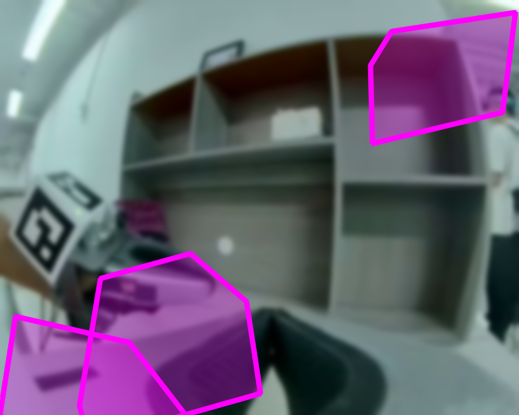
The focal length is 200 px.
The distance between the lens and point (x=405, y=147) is 14.2 inches.
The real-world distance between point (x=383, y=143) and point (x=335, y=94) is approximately 6.9 inches.
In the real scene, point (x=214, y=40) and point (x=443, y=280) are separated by 39.5 inches, point to point.
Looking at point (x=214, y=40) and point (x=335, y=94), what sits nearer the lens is point (x=335, y=94).
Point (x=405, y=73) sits 13.3 inches from the camera.
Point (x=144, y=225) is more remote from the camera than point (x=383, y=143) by 7.4 inches.
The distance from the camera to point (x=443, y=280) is 12.3 inches.
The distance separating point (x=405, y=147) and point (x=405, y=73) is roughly 7.2 inches.
